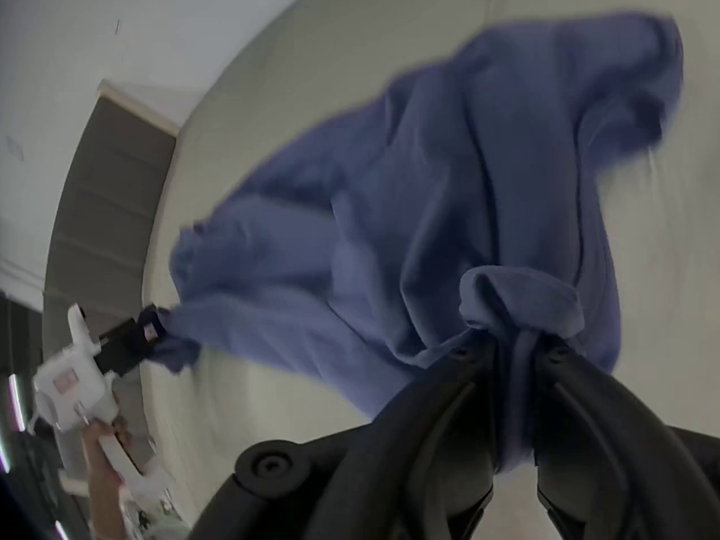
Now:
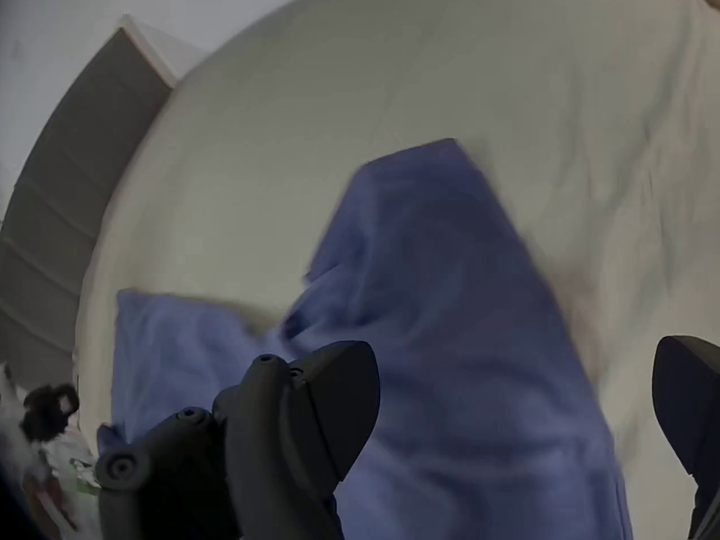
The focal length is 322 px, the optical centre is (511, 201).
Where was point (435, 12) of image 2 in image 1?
[480, 25]
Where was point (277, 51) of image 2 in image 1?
[270, 102]
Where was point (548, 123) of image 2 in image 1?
out of view
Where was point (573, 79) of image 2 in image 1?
out of view
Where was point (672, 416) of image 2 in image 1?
on the gripper
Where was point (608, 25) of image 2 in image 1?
out of view
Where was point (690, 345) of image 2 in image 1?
on the gripper
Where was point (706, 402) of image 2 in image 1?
on the gripper
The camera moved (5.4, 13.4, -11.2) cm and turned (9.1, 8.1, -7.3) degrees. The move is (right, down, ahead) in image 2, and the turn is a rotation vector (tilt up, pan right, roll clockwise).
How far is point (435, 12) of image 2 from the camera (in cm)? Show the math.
In image 1: (480, 25)
Lens distortion: too large to triangulate
Estimated depth: about 35.8 cm
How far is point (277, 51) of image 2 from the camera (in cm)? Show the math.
In image 1: (270, 102)
Lens distortion: too large to triangulate
Estimated depth: about 41.6 cm
